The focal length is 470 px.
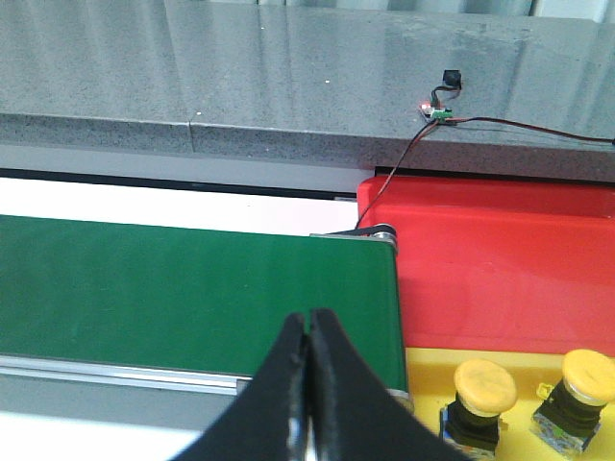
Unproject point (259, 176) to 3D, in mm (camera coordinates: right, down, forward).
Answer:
(-56, -55, 597)

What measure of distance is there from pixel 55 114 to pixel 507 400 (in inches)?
21.48

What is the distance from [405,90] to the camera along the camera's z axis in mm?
643

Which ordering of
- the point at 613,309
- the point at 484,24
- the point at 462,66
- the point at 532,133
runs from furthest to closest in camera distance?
the point at 484,24 → the point at 462,66 → the point at 532,133 → the point at 613,309

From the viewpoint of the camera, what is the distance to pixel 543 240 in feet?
1.76

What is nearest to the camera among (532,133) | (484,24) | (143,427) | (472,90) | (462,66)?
(143,427)

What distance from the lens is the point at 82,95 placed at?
0.61 metres

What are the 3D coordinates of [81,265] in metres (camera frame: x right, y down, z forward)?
(-0.182, 0.037, 0.388)

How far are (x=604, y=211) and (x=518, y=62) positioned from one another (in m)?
0.30

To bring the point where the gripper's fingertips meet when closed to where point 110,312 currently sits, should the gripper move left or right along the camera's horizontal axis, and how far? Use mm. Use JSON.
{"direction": "left", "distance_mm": 144}

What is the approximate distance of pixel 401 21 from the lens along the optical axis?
3.123 ft

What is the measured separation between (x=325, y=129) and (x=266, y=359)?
0.47 metres

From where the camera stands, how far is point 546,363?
36.8 cm

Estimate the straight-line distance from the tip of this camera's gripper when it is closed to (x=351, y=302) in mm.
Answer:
250

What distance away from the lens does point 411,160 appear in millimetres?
544

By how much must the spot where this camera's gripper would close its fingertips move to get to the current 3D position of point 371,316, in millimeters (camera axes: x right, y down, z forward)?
(47, 40, 234)

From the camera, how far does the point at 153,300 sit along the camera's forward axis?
14.13 inches

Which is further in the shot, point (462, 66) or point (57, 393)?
point (462, 66)

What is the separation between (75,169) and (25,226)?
0.689ft

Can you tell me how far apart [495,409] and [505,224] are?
1.036 feet

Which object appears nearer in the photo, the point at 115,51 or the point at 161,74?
the point at 161,74

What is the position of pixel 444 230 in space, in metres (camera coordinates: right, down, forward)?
(0.162, 0.012, 0.549)

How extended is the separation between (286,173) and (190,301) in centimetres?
26.8

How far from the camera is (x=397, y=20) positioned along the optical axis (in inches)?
37.72

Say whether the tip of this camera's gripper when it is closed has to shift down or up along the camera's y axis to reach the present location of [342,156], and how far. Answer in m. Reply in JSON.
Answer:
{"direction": "up", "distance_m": 0.106}

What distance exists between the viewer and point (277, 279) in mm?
380

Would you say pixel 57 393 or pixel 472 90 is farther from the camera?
pixel 472 90
